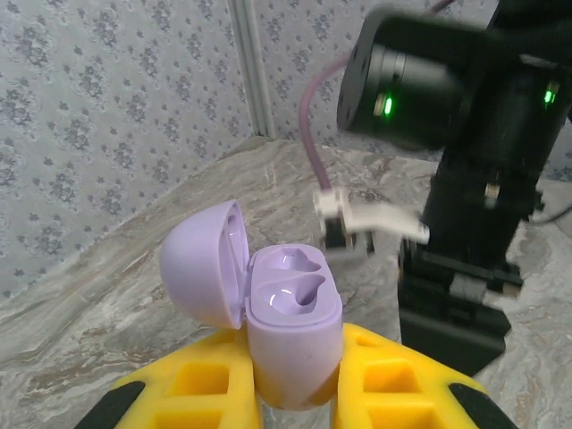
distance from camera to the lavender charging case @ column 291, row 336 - 6.4 cm
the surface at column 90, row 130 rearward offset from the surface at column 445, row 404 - 51.4 cm
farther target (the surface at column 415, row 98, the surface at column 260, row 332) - The surface at column 415, row 98
